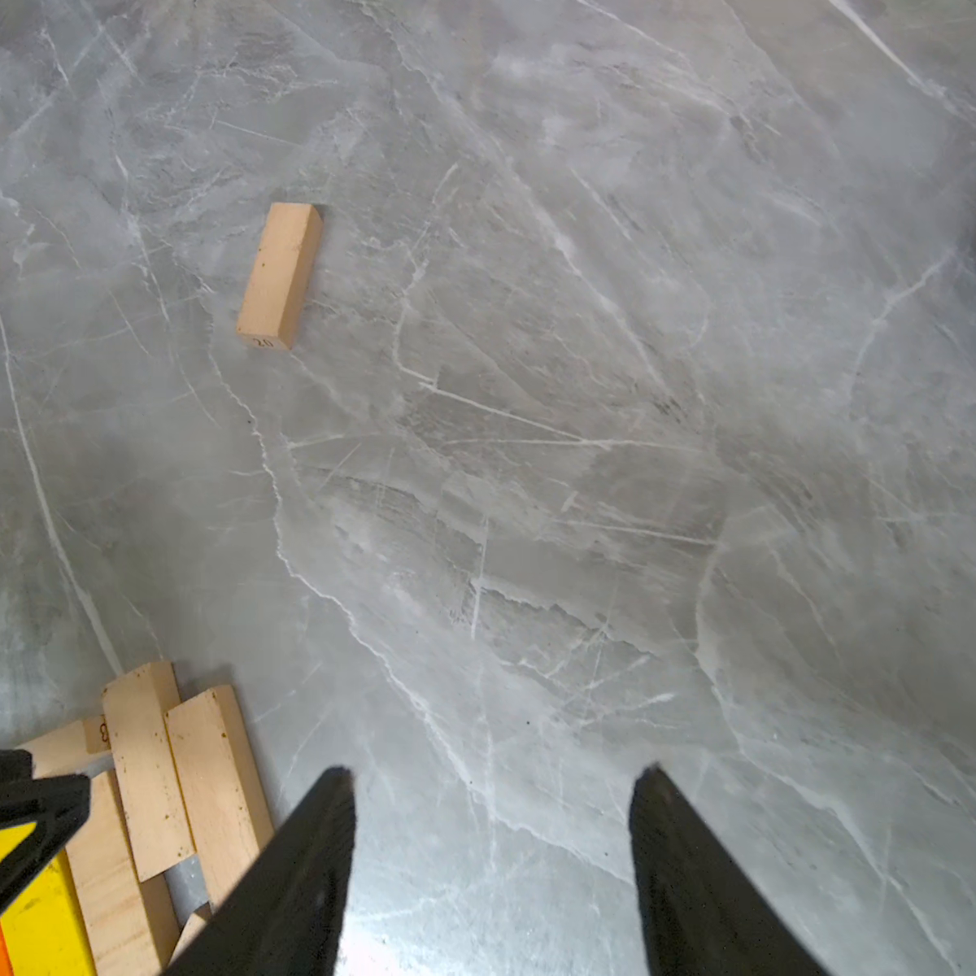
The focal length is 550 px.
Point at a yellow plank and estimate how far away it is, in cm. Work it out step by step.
Location: (288, 249)
Endpoints: (261, 347), (298, 204)
Apparent span = √((298 − 261)² + (347 − 204)²) = 148 px
Actual span ≈ 7.8 cm
Distance from the camera = focal length × actual span / apparent span = 550 × 7.8 / 148 = 29.0 cm
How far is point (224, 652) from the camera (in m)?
0.251
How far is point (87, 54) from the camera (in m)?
0.372
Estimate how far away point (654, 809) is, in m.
0.085
